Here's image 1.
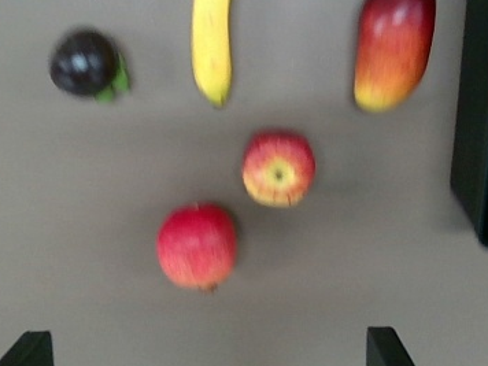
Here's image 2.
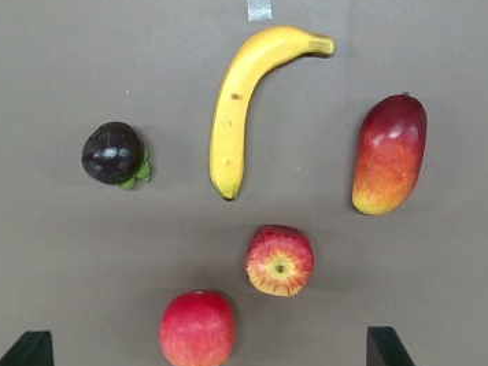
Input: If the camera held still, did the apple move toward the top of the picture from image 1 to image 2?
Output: no
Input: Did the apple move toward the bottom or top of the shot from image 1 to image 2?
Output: bottom
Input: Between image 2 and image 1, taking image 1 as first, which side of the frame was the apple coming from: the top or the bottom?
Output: the top
